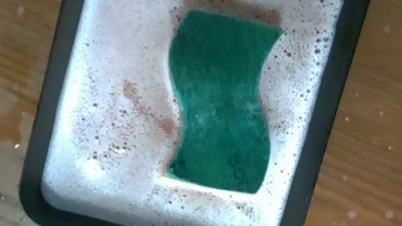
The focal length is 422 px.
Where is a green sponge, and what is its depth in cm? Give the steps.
Location: (221, 102)
Edges: (211, 187), (227, 17)
Size in the image = √((227 − 211)² + (187 − 17)²) = 171 px
Actual size ≈ 11.1 cm
Depth = focal length × actual size ÷ size in the image = 422 × 11.1 ÷ 171 = 27.4 cm
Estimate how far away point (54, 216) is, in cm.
28.7
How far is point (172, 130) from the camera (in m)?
0.296
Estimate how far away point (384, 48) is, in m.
0.305
